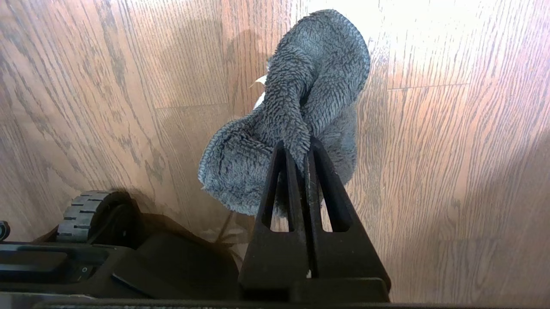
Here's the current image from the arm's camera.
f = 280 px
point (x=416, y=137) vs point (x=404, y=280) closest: point (x=416, y=137)
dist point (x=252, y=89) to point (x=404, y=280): 500 millimetres
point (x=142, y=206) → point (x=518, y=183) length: 687 millimetres
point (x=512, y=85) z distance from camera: 414 millimetres
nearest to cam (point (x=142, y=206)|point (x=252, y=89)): point (x=252, y=89)
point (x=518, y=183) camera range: 481 millimetres
